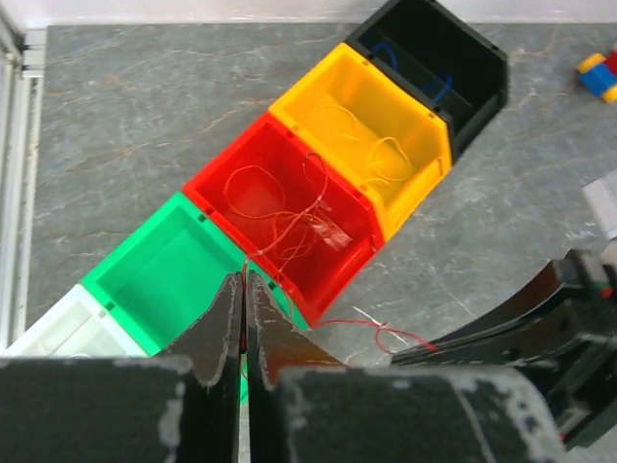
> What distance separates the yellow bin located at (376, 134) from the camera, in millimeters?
approximately 502 millimeters
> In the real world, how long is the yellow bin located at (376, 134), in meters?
approximately 0.182 meters
